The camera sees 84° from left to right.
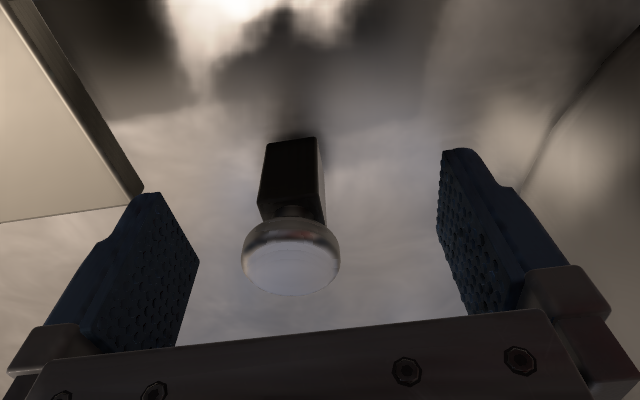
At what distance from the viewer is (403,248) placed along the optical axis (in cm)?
25.1

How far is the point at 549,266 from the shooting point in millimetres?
76

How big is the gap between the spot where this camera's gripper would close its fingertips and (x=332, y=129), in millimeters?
72

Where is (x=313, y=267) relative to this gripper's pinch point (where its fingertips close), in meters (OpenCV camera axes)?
(0.002, 0.022, 0.009)

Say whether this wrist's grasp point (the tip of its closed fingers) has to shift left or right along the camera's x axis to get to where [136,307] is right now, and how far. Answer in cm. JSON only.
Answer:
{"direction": "left", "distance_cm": 4.7}

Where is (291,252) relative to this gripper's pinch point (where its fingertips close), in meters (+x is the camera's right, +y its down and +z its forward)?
(-0.006, 0.015, 0.003)

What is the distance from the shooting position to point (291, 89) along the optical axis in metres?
0.174

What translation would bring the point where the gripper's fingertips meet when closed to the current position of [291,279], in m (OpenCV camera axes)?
(-0.007, 0.028, 0.013)

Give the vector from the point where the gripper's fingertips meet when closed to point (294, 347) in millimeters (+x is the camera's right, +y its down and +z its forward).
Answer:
(0, 22, -67)

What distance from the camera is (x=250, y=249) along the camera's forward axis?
5.28 inches

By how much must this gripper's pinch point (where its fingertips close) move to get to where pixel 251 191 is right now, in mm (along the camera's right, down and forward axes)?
(-36, -10, 83)

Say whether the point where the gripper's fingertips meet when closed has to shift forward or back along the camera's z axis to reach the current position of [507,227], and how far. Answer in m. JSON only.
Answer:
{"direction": "back", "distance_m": 0.046}

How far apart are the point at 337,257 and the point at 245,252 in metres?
0.035

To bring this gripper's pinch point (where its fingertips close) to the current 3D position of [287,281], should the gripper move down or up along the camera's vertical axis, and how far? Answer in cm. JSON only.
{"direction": "down", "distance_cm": 2.9}

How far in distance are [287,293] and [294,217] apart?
3.6cm

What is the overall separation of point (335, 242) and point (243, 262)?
0.037 m

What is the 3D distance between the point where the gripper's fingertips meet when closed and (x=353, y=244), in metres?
0.122

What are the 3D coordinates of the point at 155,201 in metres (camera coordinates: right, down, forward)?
(-0.055, 0.001, 0.119)

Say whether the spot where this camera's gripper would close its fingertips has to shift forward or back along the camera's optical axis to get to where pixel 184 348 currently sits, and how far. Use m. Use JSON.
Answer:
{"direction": "back", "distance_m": 0.064}

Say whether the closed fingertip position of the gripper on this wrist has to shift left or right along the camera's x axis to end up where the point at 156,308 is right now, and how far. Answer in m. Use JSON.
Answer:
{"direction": "left", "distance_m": 0.046}
